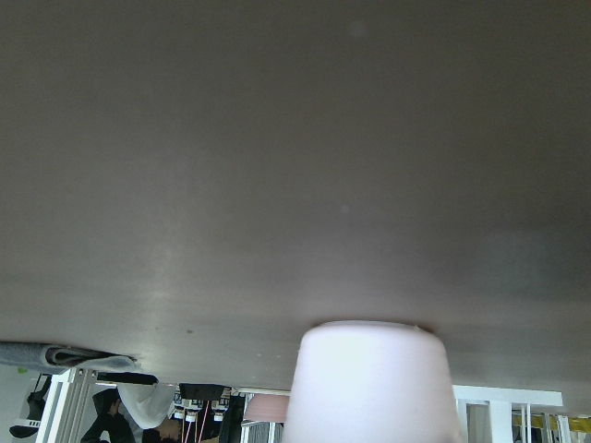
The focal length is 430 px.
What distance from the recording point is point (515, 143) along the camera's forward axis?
0.158 feet

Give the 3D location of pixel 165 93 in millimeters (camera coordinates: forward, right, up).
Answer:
(45, -14, 13)

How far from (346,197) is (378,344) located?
3.74 inches

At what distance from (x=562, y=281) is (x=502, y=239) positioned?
31 mm

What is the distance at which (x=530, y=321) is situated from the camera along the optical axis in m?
0.134

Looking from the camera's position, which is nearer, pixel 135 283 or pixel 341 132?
pixel 341 132

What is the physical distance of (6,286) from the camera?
0.145 m

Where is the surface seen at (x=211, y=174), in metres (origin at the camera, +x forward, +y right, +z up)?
(0.060, -0.012, 0.006)

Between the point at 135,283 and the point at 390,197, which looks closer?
the point at 390,197

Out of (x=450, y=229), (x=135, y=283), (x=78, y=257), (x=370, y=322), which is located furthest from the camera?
(x=370, y=322)

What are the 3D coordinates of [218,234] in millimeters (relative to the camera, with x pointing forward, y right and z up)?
(82, -15, -3)

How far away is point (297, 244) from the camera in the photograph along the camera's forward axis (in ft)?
0.276

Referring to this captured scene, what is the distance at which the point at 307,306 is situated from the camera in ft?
0.456

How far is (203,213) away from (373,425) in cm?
9.5

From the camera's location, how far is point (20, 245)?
0.100 metres

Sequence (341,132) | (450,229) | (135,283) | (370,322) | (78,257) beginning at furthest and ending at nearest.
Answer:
(370,322) > (135,283) > (78,257) > (450,229) > (341,132)

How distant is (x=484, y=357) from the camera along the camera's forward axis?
226mm

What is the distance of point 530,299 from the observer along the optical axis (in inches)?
4.30

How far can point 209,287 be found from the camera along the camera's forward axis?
12.4 centimetres

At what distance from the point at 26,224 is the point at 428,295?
9.6 cm

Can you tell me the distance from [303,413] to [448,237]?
0.095 m

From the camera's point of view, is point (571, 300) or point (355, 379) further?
point (355, 379)

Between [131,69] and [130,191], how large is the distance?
0.029 meters
